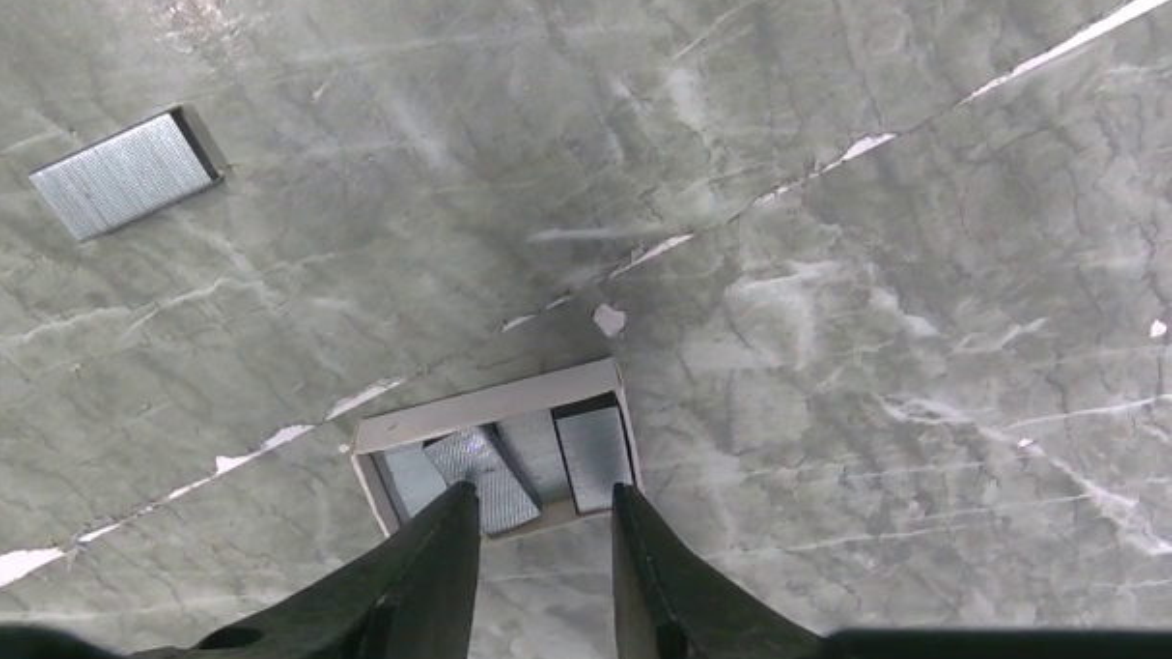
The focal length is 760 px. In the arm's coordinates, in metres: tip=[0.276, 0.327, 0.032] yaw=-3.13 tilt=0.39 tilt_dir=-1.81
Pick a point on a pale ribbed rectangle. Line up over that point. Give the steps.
Pale ribbed rectangle: at (149, 167)
Where the gripper would land: (537, 468)
Offset right in the picture ≈ -0.063 m
Offset up in the picture ≈ 0.062 m
Picture right, in the arm's axes = (cos(yaw), sin(yaw)) = (cos(-3.13), sin(-3.13)) = (-1.000, -0.012)
Picture up, in the arm's axes = (-sin(yaw), cos(yaw)) = (0.012, -1.000)
Move = offset right * picture right + offset up * picture up = -0.063 * (-1.000, -0.012) + 0.062 * (0.012, -1.000) = (0.064, -0.061) m
New position = tip + move = (0.276, 0.327) + (0.064, -0.061) = (0.340, 0.266) m
Length of the move = sqrt(0.064^2 + (-0.061)^2) = 0.088 m
Already lined up (within 0.02 m)? 0.088 >= 0.02, so no
